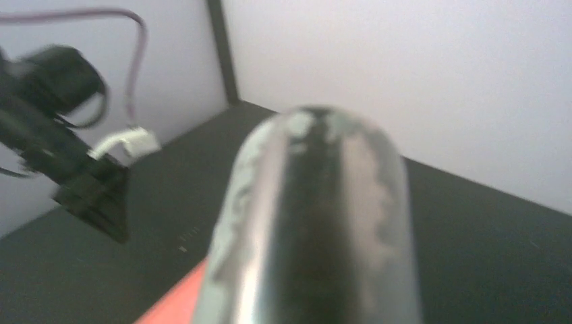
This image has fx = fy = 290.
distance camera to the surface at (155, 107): 699 mm
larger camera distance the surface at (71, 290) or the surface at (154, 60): the surface at (154, 60)
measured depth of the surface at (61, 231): 499 mm
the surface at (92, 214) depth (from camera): 337 mm
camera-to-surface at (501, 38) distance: 410 mm
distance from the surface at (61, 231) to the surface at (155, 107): 331 mm
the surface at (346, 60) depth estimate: 583 mm
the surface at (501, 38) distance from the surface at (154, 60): 650 mm
